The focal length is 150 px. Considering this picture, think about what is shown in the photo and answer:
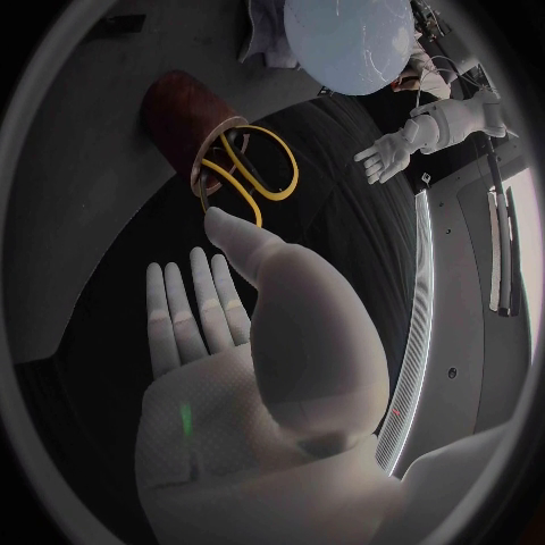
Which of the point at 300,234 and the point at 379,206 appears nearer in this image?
the point at 300,234

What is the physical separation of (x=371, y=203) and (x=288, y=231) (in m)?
0.89

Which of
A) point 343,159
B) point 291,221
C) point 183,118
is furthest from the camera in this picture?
point 343,159

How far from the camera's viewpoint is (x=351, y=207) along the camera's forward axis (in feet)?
3.04

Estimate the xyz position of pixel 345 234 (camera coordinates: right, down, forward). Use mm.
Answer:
(477, -186, 862)

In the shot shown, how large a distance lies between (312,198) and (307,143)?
0.36 m

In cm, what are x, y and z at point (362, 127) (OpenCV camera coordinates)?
(117.0, -143.6, 135.5)

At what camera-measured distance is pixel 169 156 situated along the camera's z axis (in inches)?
4.71

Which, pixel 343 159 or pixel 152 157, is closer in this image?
pixel 152 157

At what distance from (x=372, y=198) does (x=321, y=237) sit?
0.78 metres

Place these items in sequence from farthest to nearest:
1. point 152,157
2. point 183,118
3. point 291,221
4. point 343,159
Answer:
point 343,159 > point 291,221 > point 152,157 > point 183,118

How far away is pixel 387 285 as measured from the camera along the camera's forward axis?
99.1 centimetres

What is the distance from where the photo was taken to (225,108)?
109mm

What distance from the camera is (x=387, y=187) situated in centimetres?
128.4

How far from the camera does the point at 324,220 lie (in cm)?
80.7

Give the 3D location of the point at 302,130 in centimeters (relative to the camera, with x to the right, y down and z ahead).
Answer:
(23.6, -79.0, 87.0)

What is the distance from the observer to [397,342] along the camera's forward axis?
0.97m

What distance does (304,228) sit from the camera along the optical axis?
744mm

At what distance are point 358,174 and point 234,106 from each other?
1.22 m

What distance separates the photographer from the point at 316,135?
0.92 m

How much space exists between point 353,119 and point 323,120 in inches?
29.56

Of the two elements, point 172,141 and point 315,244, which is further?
point 315,244

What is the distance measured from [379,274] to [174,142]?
1.26m
